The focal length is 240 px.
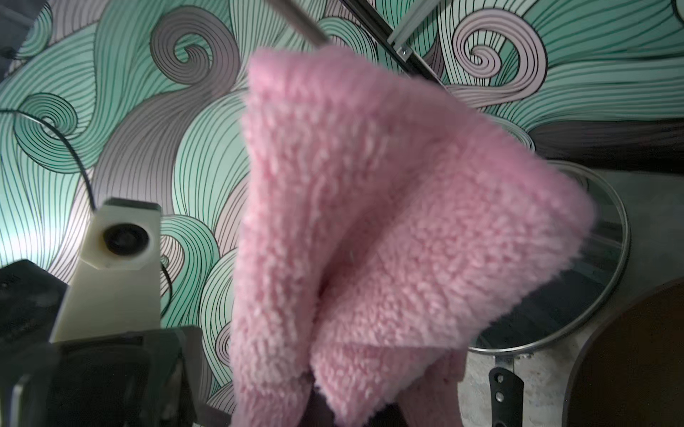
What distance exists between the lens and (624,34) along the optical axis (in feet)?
0.936

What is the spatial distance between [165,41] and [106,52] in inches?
4.50

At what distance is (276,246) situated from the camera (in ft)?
0.168

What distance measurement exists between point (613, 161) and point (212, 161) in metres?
0.795

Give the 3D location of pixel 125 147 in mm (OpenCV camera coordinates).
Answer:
(-494, -132, 531)

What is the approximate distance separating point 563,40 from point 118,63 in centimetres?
79.6

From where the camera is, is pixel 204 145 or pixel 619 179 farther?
pixel 204 145

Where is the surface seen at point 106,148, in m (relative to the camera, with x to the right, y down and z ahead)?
(-0.531, -0.129, 0.525)

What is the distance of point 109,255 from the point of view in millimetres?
138

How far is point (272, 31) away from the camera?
530 millimetres

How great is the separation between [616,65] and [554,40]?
81 millimetres

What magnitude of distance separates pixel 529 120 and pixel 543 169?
0.583 metres

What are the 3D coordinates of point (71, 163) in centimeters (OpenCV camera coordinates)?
(-60.1, -9.7, 52.0)

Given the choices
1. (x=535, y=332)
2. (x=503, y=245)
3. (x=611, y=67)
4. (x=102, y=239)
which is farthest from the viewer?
(x=611, y=67)

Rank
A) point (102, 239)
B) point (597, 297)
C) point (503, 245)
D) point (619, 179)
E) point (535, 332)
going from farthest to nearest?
point (619, 179) → point (535, 332) → point (597, 297) → point (102, 239) → point (503, 245)

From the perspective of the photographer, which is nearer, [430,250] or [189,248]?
[430,250]

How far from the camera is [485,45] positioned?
1.380 feet

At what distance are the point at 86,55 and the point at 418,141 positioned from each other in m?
0.748

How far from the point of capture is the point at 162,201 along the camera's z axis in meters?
0.565

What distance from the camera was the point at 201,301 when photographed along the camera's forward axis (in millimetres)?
627

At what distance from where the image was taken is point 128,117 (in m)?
0.520

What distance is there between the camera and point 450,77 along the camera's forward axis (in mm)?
538

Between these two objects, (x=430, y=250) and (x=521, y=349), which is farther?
(x=521, y=349)
